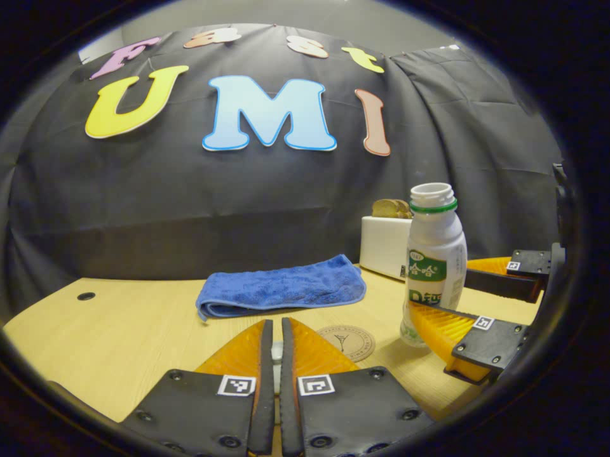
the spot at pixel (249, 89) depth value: 47.8 cm
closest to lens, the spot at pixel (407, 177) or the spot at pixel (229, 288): the spot at pixel (229, 288)
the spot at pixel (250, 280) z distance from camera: 46.3 cm
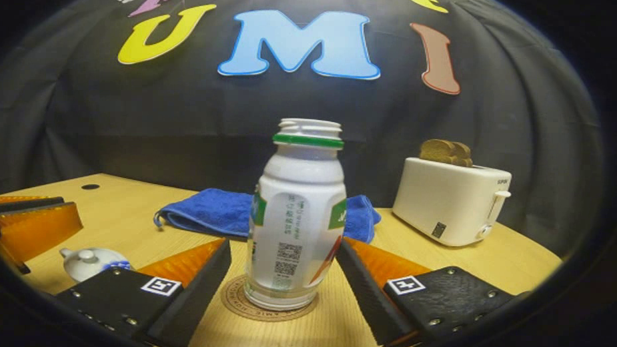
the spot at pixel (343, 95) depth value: 42.2 cm
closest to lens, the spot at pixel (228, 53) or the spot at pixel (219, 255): the spot at pixel (219, 255)
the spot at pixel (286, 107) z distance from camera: 42.9 cm
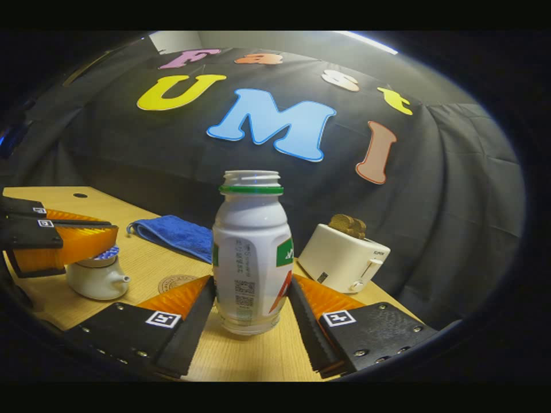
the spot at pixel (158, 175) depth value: 49.0 cm
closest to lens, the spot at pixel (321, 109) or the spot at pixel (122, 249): the spot at pixel (122, 249)
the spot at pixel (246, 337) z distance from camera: 15.2 cm
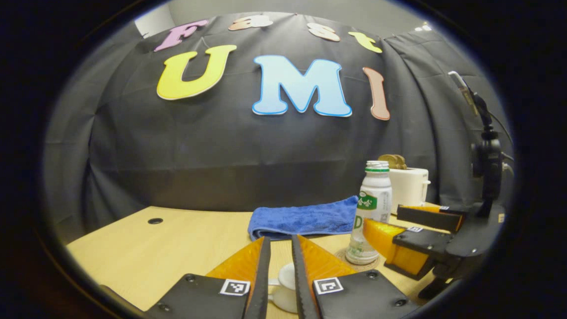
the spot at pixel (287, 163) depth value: 57.4 cm
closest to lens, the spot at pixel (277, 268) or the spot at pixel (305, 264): the spot at pixel (305, 264)
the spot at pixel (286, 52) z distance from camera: 56.3 cm
